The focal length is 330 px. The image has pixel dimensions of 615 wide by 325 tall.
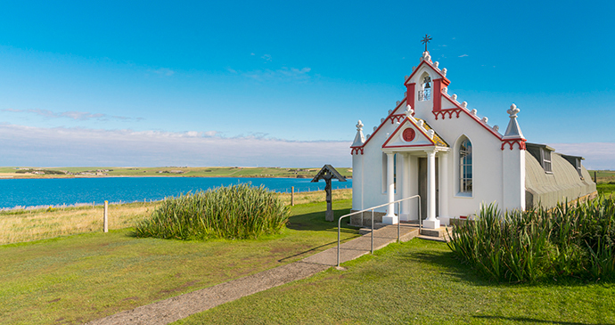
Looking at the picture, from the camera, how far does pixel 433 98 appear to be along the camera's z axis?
1371 cm

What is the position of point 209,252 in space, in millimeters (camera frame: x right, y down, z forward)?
(-2990, 2733, 10117)

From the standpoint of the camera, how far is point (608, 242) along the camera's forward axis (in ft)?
20.7

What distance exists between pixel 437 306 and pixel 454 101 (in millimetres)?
9754

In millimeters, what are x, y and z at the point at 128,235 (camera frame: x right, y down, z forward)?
(-7190, 2941, 13406)

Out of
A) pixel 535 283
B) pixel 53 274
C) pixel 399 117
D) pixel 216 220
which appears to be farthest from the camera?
pixel 399 117

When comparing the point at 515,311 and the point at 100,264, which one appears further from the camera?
the point at 100,264

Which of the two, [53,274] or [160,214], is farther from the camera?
[160,214]

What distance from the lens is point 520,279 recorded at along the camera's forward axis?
245 inches

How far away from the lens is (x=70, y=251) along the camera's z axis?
10.5m

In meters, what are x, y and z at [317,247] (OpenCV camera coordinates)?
(0.33, 2.79, 10.88)

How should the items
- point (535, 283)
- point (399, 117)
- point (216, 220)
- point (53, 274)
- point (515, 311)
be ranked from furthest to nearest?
point (399, 117) → point (216, 220) → point (53, 274) → point (535, 283) → point (515, 311)

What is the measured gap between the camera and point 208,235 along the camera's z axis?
11938 millimetres

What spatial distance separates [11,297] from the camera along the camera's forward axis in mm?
6316

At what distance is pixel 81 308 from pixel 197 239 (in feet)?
19.8

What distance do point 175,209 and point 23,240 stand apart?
267 inches

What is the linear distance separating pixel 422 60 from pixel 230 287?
38.6 feet

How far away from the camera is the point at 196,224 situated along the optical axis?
39.8 feet

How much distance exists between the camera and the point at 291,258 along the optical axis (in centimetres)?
943

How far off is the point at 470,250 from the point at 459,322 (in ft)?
11.0

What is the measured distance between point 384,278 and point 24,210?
35392 mm

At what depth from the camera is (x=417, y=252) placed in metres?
9.35

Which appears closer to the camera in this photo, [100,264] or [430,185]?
[100,264]
